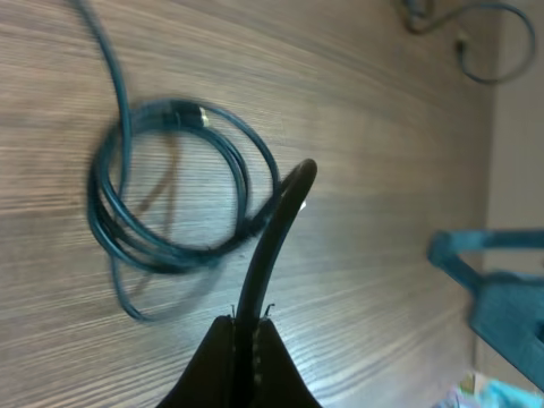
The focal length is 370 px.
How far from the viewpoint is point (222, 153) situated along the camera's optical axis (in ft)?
1.041

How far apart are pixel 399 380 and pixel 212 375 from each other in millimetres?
614

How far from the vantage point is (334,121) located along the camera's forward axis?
1.388ft

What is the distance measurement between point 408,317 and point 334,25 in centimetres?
43.7

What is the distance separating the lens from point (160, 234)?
0.282 meters

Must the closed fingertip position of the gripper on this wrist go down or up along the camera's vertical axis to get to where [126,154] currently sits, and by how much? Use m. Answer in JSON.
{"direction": "up", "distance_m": 0.070}

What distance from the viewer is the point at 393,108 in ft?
1.670

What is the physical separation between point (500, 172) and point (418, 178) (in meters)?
0.318

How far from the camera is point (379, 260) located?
0.510 metres

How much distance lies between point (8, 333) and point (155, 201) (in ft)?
0.417

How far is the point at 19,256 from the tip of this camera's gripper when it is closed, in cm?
19.1

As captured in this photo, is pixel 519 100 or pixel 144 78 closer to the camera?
pixel 144 78

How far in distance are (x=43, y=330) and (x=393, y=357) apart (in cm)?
49.5

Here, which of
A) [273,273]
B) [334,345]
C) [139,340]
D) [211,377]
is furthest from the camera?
[334,345]

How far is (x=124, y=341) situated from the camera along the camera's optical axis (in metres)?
0.267

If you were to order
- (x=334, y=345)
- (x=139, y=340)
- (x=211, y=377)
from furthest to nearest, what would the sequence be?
(x=334, y=345), (x=139, y=340), (x=211, y=377)

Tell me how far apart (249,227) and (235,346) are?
0.865 feet

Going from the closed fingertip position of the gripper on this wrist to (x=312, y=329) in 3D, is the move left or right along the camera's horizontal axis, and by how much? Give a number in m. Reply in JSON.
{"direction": "right", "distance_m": 0.053}

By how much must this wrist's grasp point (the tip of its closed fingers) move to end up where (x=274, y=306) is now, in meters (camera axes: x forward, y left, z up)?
(0.283, -0.010, -0.071)

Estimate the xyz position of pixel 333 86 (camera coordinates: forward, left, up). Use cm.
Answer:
(41.7, -6.8, 13.1)

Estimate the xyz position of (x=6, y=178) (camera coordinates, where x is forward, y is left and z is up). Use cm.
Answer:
(20.8, 15.9, 1.5)

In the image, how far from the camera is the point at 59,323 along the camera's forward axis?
234mm

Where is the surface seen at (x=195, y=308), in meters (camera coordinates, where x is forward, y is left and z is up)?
(0.309, 0.066, -0.089)

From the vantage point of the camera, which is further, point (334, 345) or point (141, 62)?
point (334, 345)

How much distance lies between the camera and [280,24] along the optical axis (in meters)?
0.353

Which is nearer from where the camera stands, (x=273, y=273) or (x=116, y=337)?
(x=116, y=337)

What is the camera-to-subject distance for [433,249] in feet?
0.666
